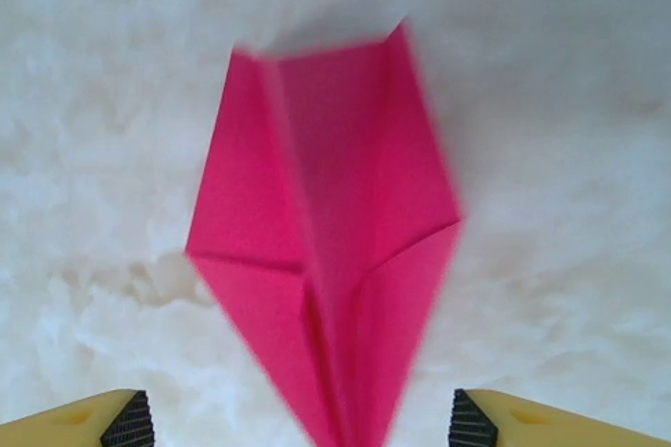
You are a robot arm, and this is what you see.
**Question:** In the photo, does the paper plane @ (327,274) appear to the left of the hand?
**Answer:** No

**Question:** How far ahead, along the approach direction, is the paper plane @ (327,274) from the gripper fingers (cm)? Answer in a sentence.
**Answer:** The fingertips would draw level with the paper plane @ (327,274) after a forward move of 12.2 cm.

